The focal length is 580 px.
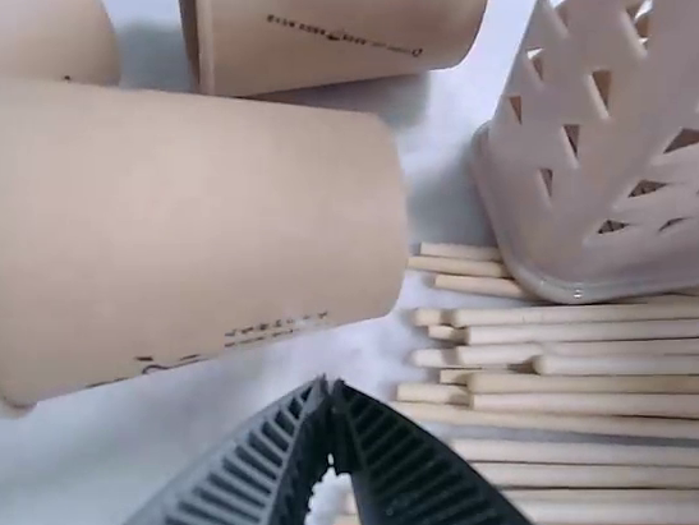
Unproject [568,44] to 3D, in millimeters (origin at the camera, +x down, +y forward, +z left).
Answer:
(-49, 130, -49)

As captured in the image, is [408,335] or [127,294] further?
[408,335]

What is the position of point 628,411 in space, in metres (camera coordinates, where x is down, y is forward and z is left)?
(0.040, 0.151, -0.074)

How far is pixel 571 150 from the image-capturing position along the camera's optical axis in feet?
0.45

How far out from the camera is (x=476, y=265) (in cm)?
17.0

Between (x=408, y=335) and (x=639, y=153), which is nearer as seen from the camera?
(x=639, y=153)

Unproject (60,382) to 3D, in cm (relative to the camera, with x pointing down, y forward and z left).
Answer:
(2.3, 11.3, 5.6)

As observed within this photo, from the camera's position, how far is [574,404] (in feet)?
0.49

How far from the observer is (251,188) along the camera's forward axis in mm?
113

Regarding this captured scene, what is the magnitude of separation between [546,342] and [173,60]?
15.1cm

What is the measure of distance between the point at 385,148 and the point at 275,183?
0.03 m

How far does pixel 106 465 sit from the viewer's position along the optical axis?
142 mm

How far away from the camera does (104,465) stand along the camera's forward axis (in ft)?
0.47

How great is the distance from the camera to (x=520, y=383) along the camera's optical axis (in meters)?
0.15

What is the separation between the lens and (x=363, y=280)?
123 mm

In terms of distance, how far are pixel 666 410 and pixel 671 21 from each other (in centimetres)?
10.0

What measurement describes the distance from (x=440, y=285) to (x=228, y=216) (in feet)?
0.25

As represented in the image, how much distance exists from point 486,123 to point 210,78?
0.09m

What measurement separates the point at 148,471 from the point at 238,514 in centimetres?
6.8

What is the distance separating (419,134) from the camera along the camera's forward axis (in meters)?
0.19
